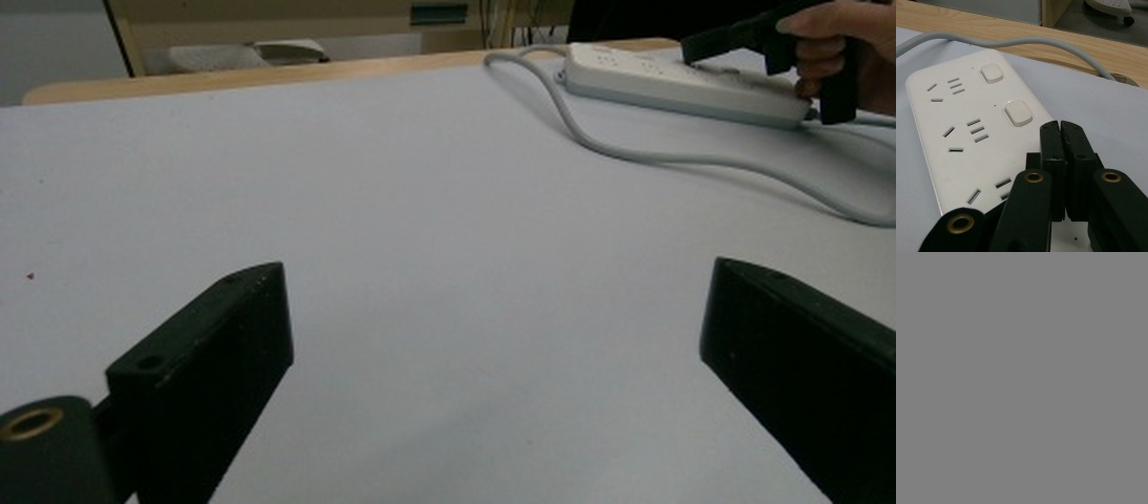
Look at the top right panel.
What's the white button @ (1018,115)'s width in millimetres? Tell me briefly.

Maybe 12 mm.

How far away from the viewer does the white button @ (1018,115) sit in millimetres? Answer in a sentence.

I'd estimate 129 mm.

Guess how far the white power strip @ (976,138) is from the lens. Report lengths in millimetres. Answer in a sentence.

The white power strip @ (976,138) sits about 122 mm away.

